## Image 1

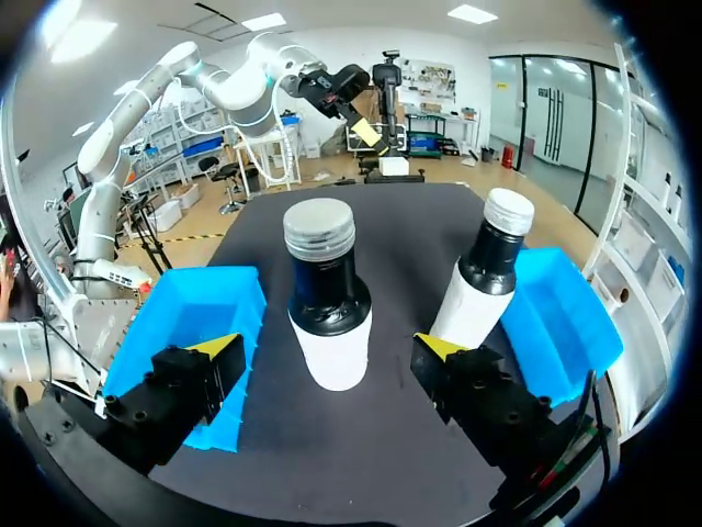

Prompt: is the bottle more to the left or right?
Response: Right

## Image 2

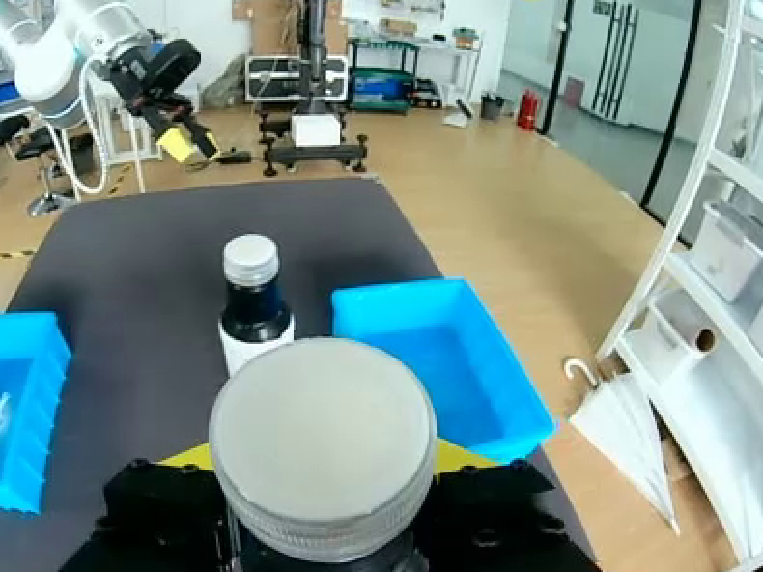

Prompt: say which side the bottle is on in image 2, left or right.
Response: Left

